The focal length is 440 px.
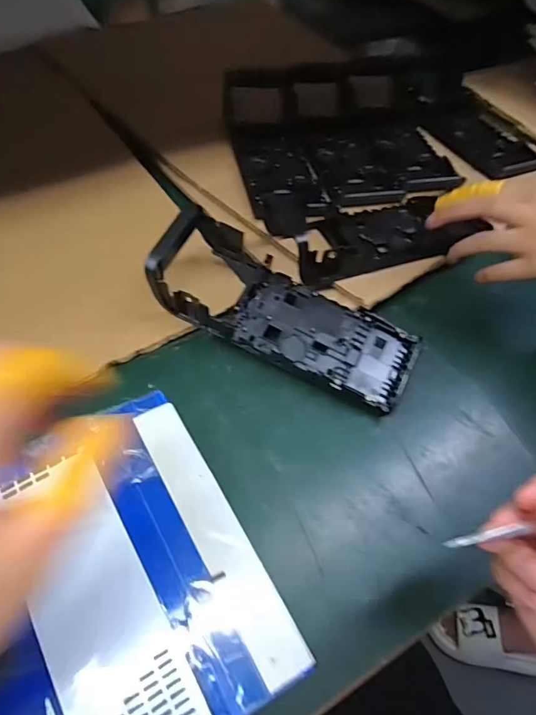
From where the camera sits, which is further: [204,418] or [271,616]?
[204,418]

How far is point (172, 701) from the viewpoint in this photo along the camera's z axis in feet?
0.694

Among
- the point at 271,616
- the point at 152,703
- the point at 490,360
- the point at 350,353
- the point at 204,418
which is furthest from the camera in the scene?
the point at 490,360

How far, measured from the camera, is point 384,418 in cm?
34.6

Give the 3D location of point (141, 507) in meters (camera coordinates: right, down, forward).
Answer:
(-0.082, 0.098, 0.271)

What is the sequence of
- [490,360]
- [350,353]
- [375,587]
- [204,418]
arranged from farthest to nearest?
[490,360] > [350,353] > [204,418] > [375,587]

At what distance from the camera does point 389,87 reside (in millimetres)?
610

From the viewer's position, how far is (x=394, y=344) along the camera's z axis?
1.225ft

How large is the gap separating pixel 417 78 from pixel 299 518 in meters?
0.600

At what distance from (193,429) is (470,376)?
0.239m

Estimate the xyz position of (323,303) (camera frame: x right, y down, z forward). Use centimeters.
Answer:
(4.6, -4.3, 38.2)

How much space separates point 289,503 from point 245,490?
0.032 meters

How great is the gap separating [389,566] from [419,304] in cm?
24.0

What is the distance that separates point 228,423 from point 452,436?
0.174m

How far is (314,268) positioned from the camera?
1.236 ft

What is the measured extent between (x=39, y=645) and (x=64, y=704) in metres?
0.032

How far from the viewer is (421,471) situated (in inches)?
12.80

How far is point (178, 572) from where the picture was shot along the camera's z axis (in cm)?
25.2

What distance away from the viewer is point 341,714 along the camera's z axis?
0.345m

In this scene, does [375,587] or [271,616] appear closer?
[271,616]

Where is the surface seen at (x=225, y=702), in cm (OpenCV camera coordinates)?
(-2.2, 18.6, 21.8)

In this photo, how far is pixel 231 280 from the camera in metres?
0.401

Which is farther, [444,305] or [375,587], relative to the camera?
[444,305]
